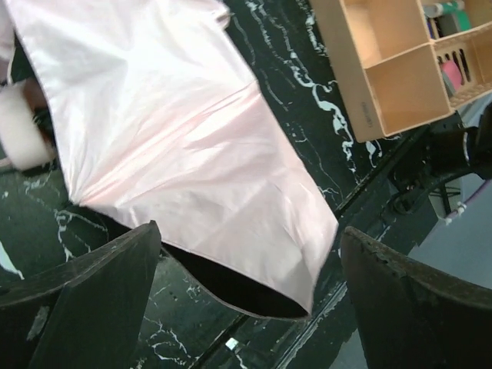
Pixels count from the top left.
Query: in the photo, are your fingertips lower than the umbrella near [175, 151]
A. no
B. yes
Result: B
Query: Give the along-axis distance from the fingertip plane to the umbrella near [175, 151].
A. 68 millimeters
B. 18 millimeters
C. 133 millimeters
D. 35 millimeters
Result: A
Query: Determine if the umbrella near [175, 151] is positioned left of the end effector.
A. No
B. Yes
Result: B
